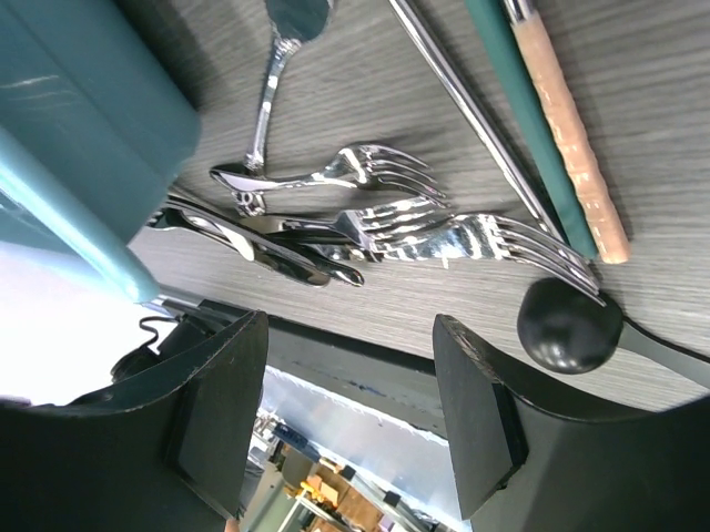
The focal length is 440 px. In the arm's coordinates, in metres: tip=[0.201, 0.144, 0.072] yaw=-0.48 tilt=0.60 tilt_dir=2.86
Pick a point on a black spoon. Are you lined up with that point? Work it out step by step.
Black spoon: at (570, 335)
Where the gripper would land if lowered straight down: (422, 221)
Offset right in the image ≈ 0.068 m
Offset up in the image ≈ -0.011 m
Image right, in the arm's axes = (cos(yaw), sin(yaw)) = (cos(-0.48), sin(-0.48)) = (0.887, -0.462)
Image up, in the arm's axes = (-sin(yaw), cos(yaw)) = (0.462, 0.887)
Move = offset right × image right + offset up × image up = 0.068 × (0.887, -0.462) + (-0.011) × (0.462, 0.887) = (0.055, -0.041) m
Target = tip + move = (0.201, 0.144) + (0.055, -0.041) = (0.256, 0.103) m
Length of the move = √(0.055² + (-0.041)²) = 0.069 m
Lined up (within 0.02 m)? 0.069 ≥ 0.02, so no
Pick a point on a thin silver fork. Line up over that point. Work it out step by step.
Thin silver fork: at (368, 226)
Where the gripper would land if lowered straight down: (422, 221)
Offset right in the image ≈ -0.021 m
Offset up in the image ≈ -0.012 m
Image right, in the arm's axes = (cos(yaw), sin(yaw)) = (cos(-0.48), sin(-0.48)) = (0.887, -0.462)
Image up, in the arm's axes = (-sin(yaw), cos(yaw)) = (0.462, 0.887)
Move = offset right × image right + offset up × image up = -0.021 × (0.887, -0.462) + (-0.012) × (0.462, 0.887) = (-0.024, -0.001) m
Target = tip + move = (0.201, 0.144) + (-0.024, -0.001) = (0.177, 0.143) m
Length of the move = √((-0.024)² + (-0.001)²) = 0.024 m
Lined up already (within 0.02 m)? 0.024 ≥ 0.02, so no
